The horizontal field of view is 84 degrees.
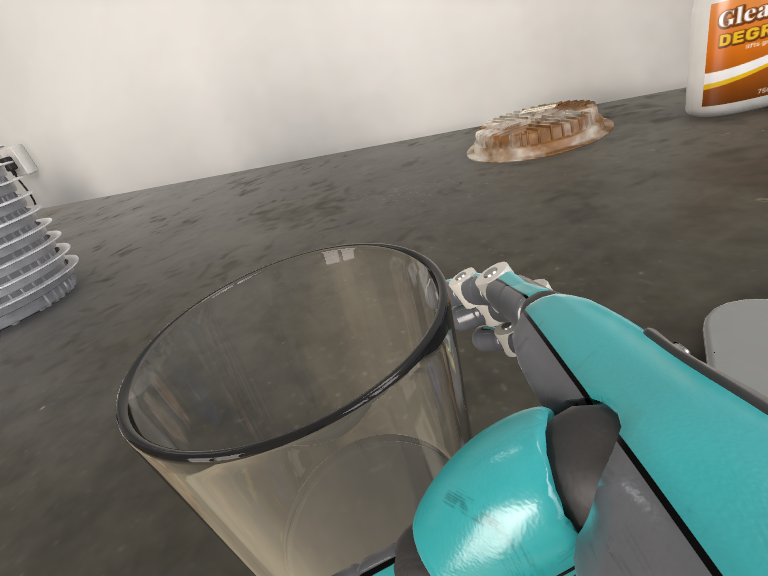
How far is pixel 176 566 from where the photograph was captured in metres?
0.157

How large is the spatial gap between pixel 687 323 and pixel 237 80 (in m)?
0.902

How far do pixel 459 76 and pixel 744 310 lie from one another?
62.0 centimetres

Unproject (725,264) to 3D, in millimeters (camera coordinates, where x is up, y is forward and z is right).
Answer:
(12, 221, 179)

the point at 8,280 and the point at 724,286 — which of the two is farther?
the point at 8,280

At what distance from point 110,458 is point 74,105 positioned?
1.233m

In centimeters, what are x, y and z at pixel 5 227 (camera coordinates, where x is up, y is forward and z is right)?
(6.1, 42.5, -38.0)

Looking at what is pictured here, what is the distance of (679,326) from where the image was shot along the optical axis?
0.632 feet

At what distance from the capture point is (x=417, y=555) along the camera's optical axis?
2.47 inches

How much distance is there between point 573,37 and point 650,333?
26.49 inches

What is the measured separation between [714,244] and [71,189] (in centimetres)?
160.2

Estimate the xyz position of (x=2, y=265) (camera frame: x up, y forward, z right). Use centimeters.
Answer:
(2.2, 41.8, -37.6)

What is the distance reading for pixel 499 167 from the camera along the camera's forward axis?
465 mm

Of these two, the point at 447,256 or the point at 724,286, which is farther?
the point at 447,256

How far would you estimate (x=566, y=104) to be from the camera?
0.526 m

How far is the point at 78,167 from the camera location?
123.5 centimetres

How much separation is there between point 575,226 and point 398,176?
28.8cm

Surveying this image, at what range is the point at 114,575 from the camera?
160 mm

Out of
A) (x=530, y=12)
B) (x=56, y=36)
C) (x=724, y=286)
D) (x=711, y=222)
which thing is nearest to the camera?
(x=724, y=286)

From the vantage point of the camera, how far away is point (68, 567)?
169 mm

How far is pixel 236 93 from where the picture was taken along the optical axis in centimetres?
87.1

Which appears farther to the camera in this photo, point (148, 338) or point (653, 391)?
point (148, 338)

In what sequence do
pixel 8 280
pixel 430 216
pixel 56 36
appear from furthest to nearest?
pixel 56 36, pixel 8 280, pixel 430 216
